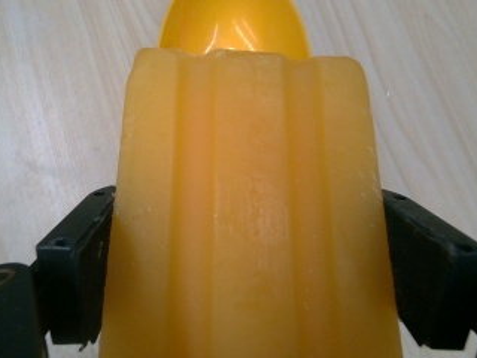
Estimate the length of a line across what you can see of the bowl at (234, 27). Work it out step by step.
Real size ≈ 7.7 cm
Edges: (161, 29), (304, 29)
Apparent size = 304 − 161 = 143 px
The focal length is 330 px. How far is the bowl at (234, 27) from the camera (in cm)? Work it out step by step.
Distance from the camera = focal length × real size / apparent size = 330 × 7.7 / 143 = 17.8 cm
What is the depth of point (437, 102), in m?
0.225
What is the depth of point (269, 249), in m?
0.075
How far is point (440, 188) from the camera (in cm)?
21.5
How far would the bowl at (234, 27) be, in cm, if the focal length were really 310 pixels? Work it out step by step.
Distance from the camera = focal length × real size / apparent size = 310 × 7.7 / 143 = 16.7 cm
